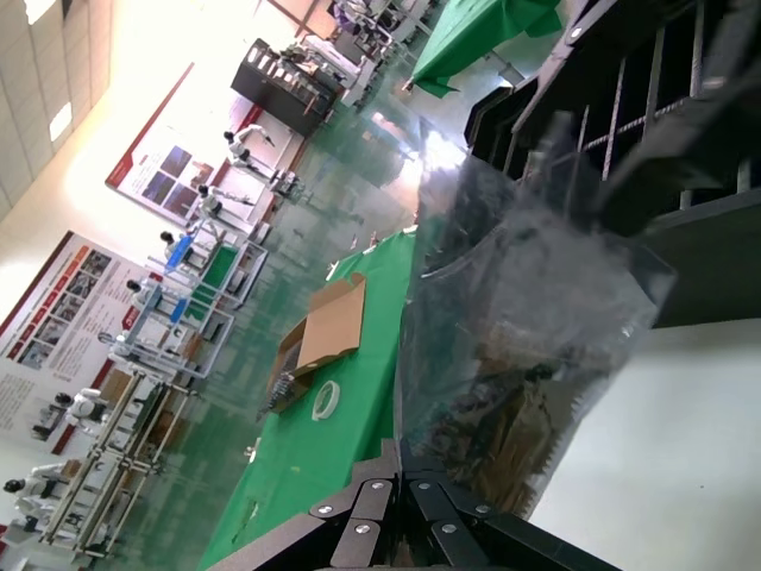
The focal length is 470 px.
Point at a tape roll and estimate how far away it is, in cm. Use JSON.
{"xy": [324, 409], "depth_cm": 105.1}
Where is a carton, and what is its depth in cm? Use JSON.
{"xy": [328, 333], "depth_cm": 117.0}
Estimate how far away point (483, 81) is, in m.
3.383
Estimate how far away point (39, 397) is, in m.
6.436
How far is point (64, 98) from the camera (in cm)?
625.1
